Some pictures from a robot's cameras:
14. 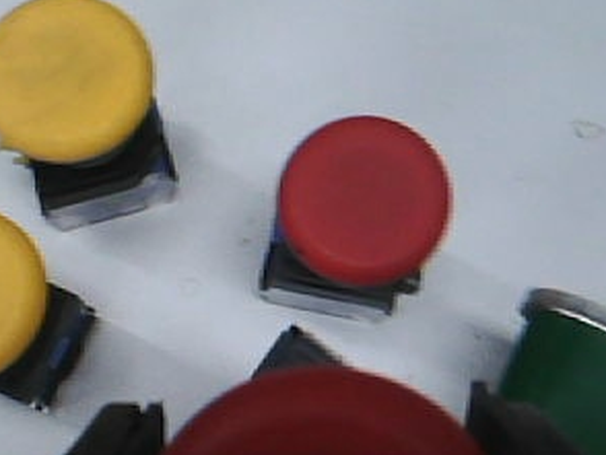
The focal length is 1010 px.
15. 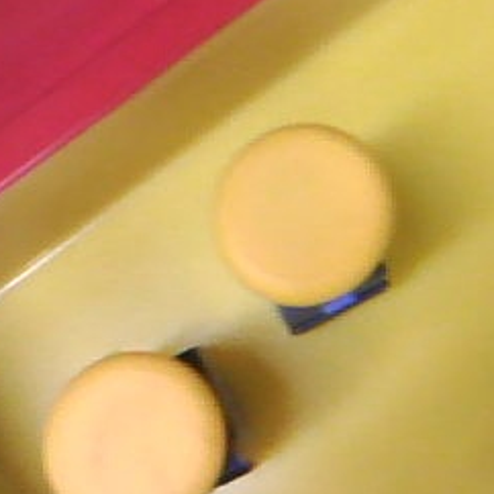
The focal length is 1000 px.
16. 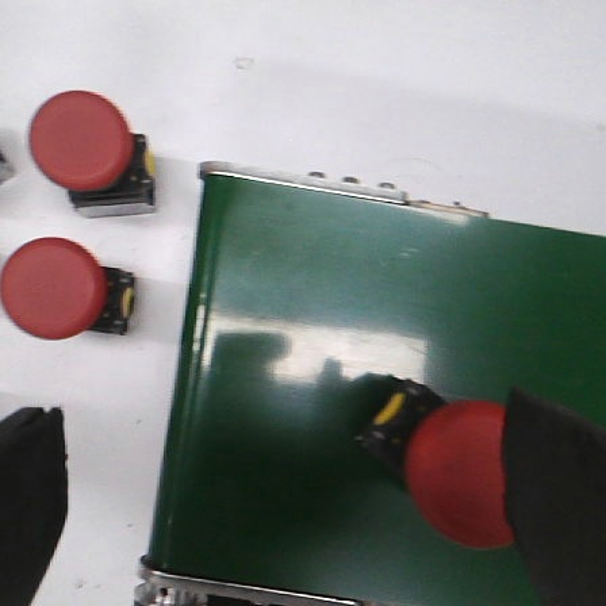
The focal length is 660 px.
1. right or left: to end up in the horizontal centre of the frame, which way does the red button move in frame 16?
right
